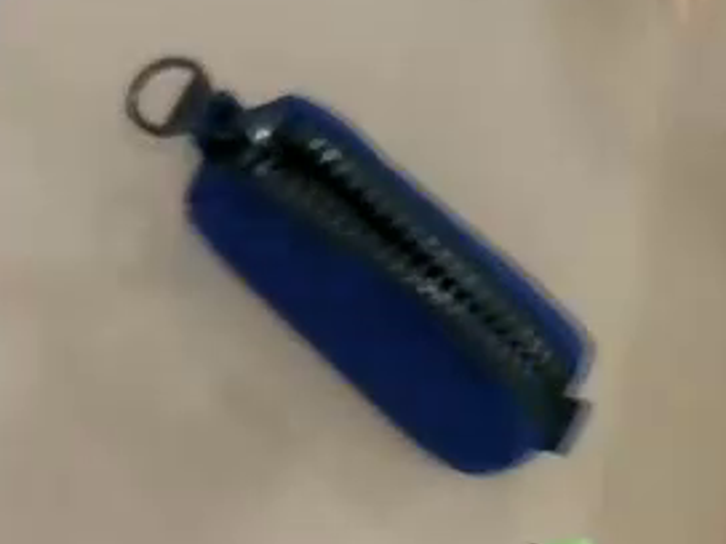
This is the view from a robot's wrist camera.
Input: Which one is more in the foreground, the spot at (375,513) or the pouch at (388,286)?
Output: The pouch at (388,286).
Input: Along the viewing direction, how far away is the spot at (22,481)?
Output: 45.1 cm.
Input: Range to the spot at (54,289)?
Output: 46.8 cm.
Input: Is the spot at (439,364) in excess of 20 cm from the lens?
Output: Yes.
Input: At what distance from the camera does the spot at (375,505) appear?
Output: 49.0 cm.
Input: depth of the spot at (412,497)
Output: 49.5 cm.
